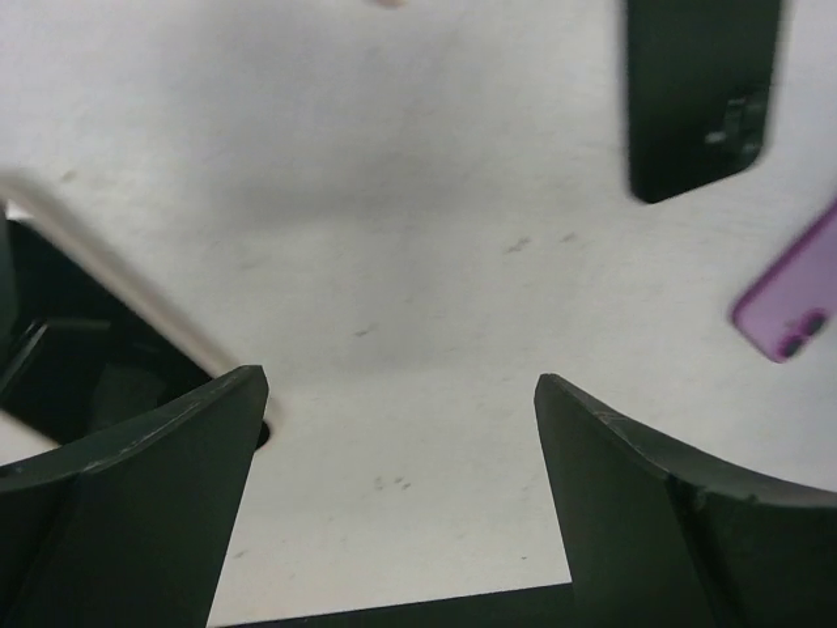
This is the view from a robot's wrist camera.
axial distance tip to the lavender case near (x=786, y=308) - 11.6cm.
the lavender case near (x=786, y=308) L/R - Right.
